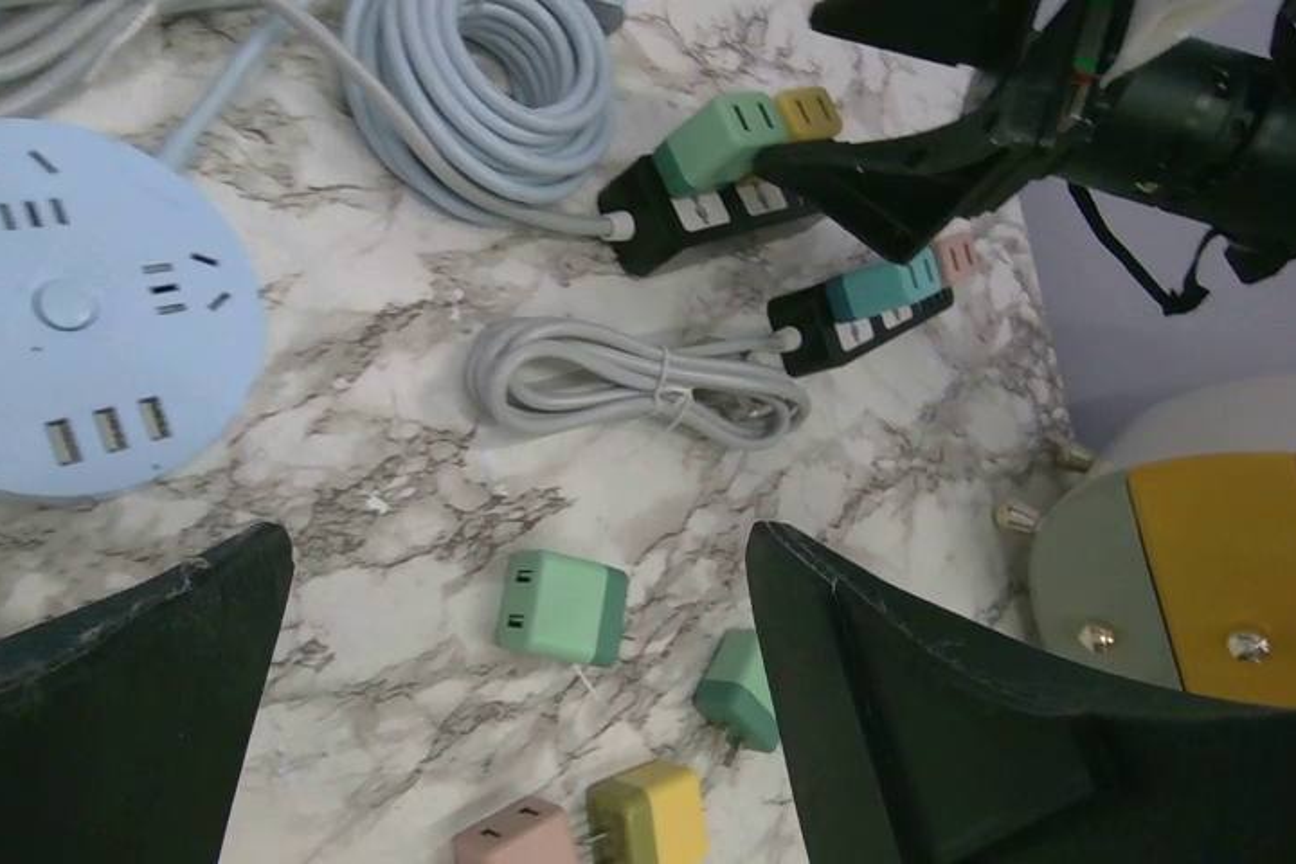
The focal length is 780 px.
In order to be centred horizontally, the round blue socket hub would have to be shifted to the right.
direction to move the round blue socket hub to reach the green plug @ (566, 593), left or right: right
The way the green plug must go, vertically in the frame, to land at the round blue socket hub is up.
